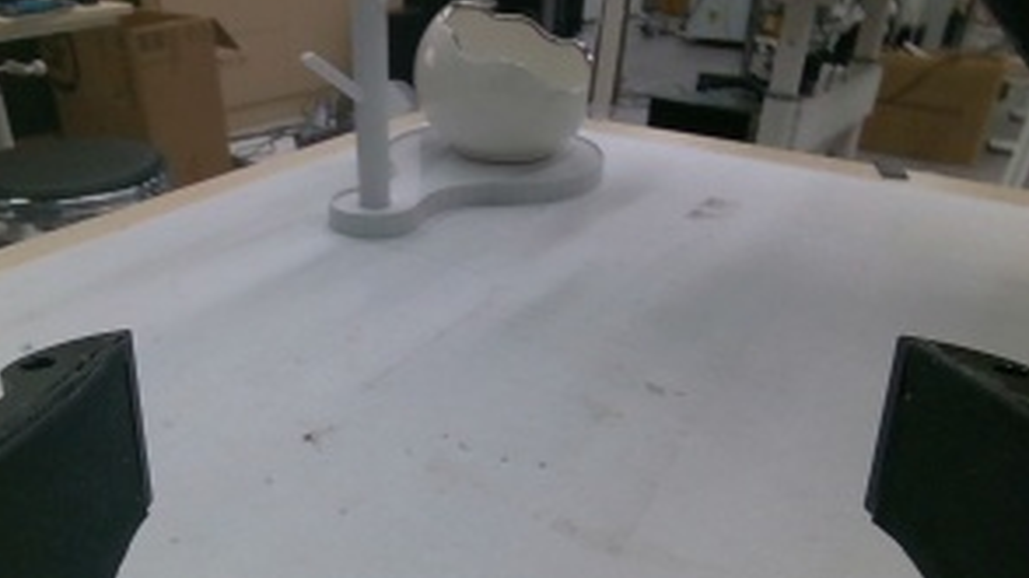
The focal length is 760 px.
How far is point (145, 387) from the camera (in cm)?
32.4
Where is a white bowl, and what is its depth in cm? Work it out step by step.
Pixel: (498, 75)
Edge pixels: (418, 57), (582, 120)
Span in pixels = sqrt((582 - 418)**2 + (120 - 57)**2) = 176 px
Real span ~ 12.4 cm
Depth = focal length * real span / span in pixels = 760 * 12.4 / 176 = 53.5 cm
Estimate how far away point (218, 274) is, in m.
0.42
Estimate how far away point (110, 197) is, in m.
1.15
